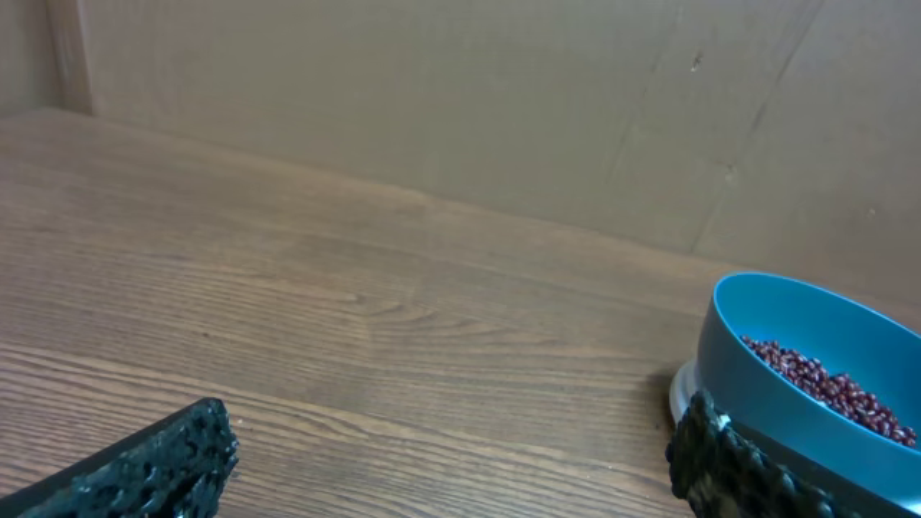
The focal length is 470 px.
Determine if the end effector, advanced 10 cm along its pointing direction, would still be short of the blue bowl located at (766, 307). Return a boolean. True
Which way, and how far, should the hand shift sideways to be centered on the blue bowl, in cm? Right 24.2 cm
